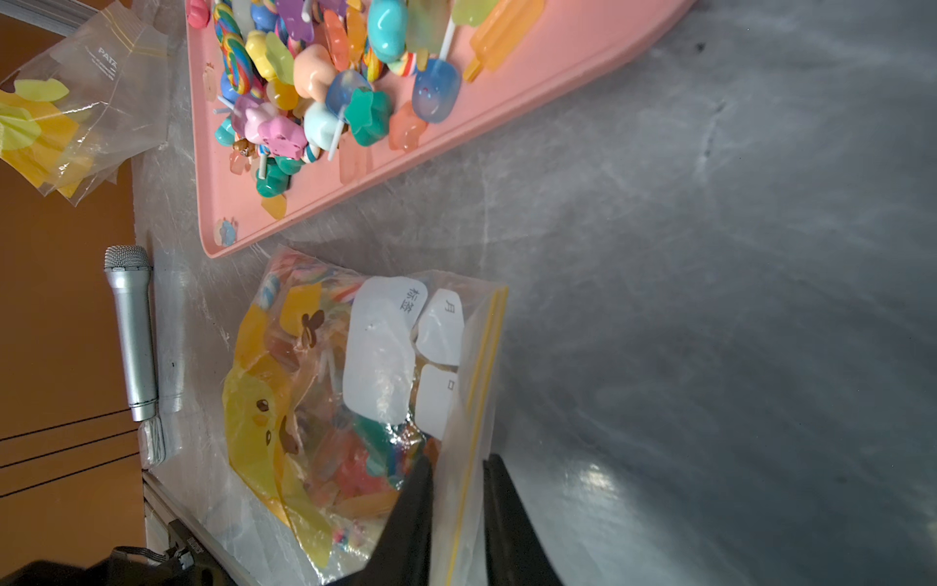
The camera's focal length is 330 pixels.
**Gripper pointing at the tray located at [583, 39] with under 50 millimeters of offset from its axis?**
nope

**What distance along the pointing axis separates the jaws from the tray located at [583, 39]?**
63 millimeters along the approach axis.

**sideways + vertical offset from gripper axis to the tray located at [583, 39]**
The gripper should go 39 millimeters to the right and 106 millimeters up.

